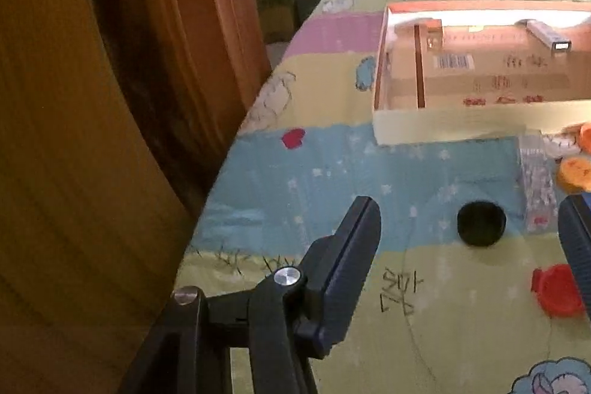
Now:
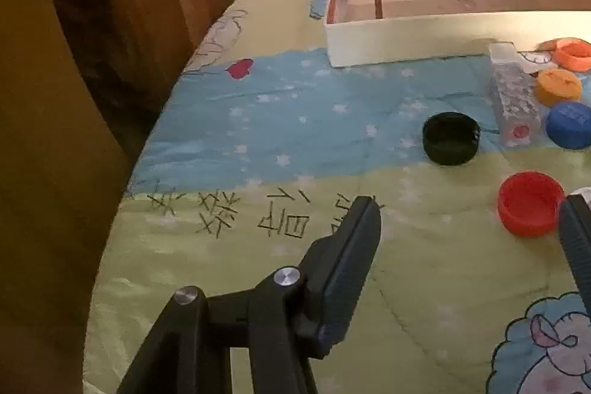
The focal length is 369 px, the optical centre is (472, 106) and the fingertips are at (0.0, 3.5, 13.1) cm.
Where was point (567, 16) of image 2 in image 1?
out of view
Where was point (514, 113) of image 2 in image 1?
[535, 206]
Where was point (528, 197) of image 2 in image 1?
[543, 278]
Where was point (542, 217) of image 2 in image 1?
[552, 297]
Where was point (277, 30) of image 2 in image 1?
[325, 99]
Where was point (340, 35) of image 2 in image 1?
[385, 120]
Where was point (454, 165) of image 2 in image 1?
[482, 247]
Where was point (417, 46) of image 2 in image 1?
[454, 131]
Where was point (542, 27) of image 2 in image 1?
[567, 113]
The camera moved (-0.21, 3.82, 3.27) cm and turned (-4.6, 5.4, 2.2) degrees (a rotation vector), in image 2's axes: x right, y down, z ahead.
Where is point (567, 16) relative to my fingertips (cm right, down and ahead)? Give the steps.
In image 1: out of view, so can't triangulate
Depth by eye ≈ 25.9 cm
Right of the camera ≈ 7.0 cm
Down from the camera ≈ -6.7 cm
Offset = (right, down, depth) − fingertips = (7.0, -6.7, 25.9) − (0.0, 3.5, 13.1) = (7.0, -10.2, 12.8) cm
Would closing now pinch that exact spot? no
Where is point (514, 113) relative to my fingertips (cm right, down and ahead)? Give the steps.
In image 1: (535, 206)
Lens distortion: small
Corrected for the turn = (535, 206) rotated by (4.6, -5.4, -2.2) degrees = (502, 172)
Shift in y = 172 − 113 = 59 px
Pixels from centre = 172 − 106 = 66 px
Depth = (focal length × move down − pixels from centre × move ahead) / shift = (369 × 3.82 − 66 × 3.27) / 59 = (1409.58 − 215.82) / 59 = 1193.76 / 59 = 20.2 cm
Right of the camera = (x − centre x) × depth / focal length = (514 − 472) × 20.2 / 369 = 2.3 cm
Down from the camera = (y − centre y) × depth / focal length = (113 − 106) × 20.2 / 369 = 0.4 cm
Offset = (right, down, depth) − fingertips = (2.3, 0.4, 20.2) − (0.0, 3.5, 13.1) = (2.3, -3.1, 7.1) cm
Would closing now pinch that exact spot? no
